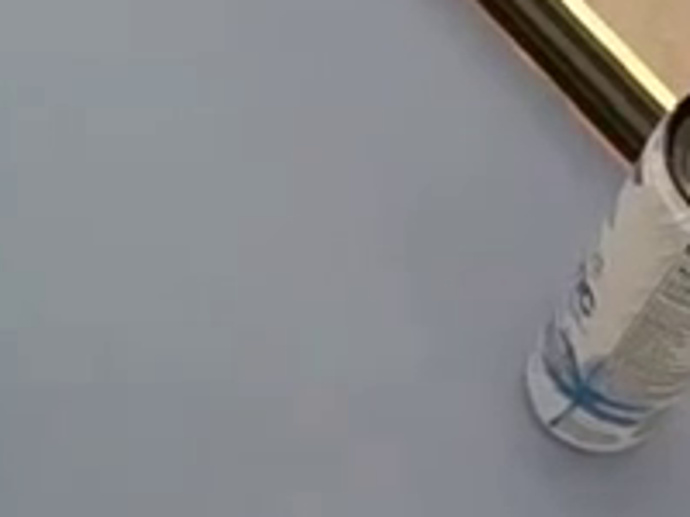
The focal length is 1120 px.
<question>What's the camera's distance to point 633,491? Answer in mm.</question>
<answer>411 mm</answer>
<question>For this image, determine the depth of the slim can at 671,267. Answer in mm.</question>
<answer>309 mm</answer>
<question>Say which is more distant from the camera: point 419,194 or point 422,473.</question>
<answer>Point 419,194</answer>
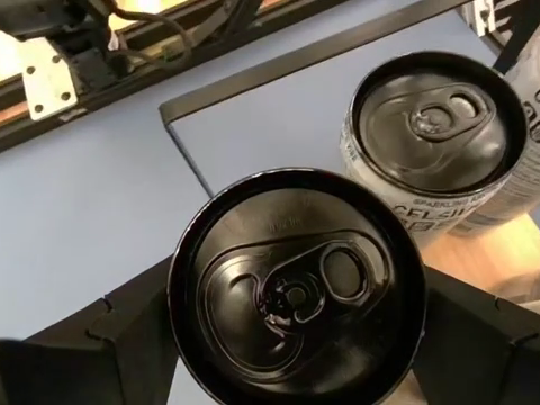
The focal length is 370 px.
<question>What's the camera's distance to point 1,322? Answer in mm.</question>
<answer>310 mm</answer>
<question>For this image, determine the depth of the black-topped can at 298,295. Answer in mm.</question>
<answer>83 mm</answer>
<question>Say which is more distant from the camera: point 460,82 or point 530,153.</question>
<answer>Point 530,153</answer>
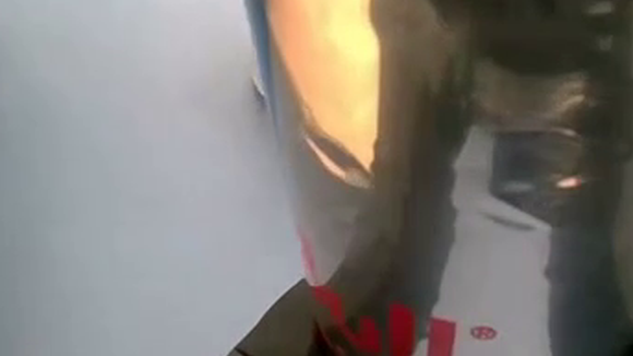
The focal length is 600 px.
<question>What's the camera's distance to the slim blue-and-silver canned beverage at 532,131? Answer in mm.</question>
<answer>47 mm</answer>
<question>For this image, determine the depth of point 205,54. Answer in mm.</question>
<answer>362 mm</answer>
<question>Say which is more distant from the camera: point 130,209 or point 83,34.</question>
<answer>Point 83,34</answer>
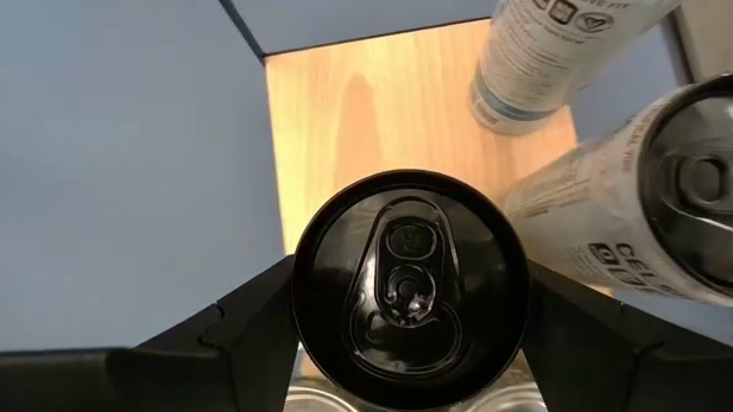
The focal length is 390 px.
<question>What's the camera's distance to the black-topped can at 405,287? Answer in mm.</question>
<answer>93 mm</answer>
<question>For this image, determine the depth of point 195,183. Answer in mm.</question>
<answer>313 mm</answer>
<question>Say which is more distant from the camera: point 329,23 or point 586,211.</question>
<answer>Point 329,23</answer>
